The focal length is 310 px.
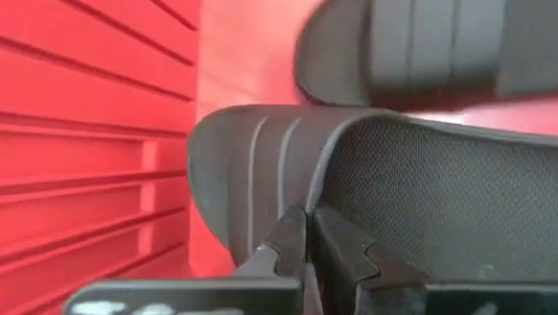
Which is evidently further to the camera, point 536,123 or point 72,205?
point 536,123

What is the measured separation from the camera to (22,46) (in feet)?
0.466

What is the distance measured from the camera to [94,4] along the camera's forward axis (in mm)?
175

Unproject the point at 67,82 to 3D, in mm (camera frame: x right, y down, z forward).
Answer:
(-112, -40, 164)

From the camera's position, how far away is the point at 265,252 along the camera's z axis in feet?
0.225

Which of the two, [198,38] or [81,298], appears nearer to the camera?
[81,298]

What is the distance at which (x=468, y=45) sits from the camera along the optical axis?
176 millimetres

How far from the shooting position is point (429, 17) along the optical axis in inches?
7.28

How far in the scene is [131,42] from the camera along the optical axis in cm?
20.4

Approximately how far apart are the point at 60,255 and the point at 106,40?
0.126m

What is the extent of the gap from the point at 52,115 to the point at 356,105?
0.187 metres

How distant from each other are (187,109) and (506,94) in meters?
0.242

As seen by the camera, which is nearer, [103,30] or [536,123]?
[103,30]

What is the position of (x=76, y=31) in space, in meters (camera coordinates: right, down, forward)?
(-0.108, -0.067, 0.166)

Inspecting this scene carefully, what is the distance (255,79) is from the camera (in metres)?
0.276

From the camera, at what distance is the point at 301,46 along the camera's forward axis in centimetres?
23.5

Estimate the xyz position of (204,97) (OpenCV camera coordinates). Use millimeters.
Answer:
(-68, -55, 285)

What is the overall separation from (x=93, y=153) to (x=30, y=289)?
0.253 ft

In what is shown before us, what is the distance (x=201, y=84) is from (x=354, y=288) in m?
0.257

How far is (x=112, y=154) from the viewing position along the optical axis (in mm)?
200

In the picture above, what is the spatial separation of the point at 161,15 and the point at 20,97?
0.122 m

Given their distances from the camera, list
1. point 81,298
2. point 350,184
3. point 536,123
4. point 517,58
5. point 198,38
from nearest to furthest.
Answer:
point 81,298 → point 350,184 → point 517,58 → point 536,123 → point 198,38

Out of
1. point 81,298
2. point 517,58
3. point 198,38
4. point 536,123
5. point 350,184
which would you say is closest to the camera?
point 81,298
